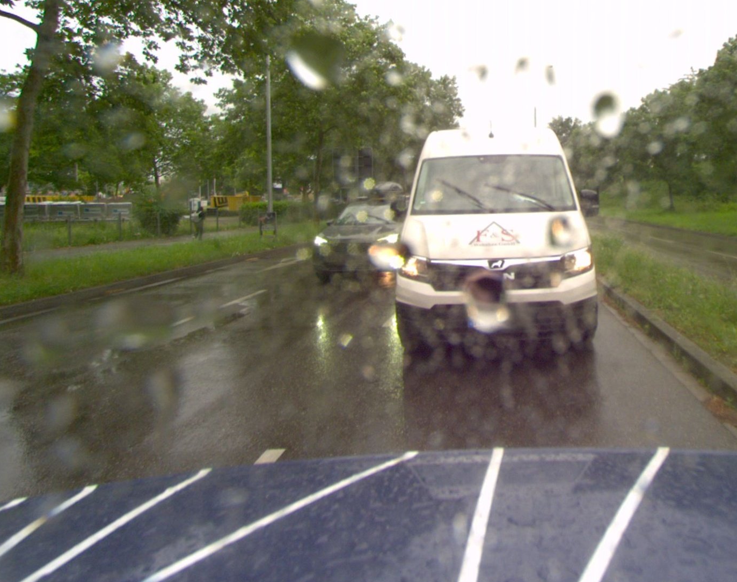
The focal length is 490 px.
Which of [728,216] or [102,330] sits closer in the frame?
[102,330]

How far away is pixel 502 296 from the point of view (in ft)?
13.5

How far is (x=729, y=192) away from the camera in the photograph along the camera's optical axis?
35.3 m

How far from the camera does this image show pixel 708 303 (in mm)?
5416

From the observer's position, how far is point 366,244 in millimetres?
9690

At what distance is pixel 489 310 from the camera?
4245 mm

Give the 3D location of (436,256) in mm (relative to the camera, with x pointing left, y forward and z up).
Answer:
(-651, 4495, 305)

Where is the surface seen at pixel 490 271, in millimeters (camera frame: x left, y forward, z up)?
(-1101, 4287, 154)

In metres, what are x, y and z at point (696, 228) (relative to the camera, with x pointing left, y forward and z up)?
(-16.28, 21.09, 2.78)

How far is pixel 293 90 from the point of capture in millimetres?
26265

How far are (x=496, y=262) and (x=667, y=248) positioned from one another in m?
13.9

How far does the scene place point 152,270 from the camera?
1312cm

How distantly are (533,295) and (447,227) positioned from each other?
44.5 inches

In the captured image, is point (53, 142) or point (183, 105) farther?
point (183, 105)

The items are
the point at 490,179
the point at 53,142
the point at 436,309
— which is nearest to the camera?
the point at 436,309

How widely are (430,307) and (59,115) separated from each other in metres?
12.5

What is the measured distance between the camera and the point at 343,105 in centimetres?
2409

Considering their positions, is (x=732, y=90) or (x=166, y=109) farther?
(x=732, y=90)

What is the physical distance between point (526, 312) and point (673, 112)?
118 ft

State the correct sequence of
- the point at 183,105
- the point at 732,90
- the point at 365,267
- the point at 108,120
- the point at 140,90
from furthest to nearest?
the point at 183,105 → the point at 732,90 → the point at 140,90 → the point at 108,120 → the point at 365,267

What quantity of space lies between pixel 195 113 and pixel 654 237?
131 feet

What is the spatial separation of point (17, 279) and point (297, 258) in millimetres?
6511

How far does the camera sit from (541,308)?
4136 mm
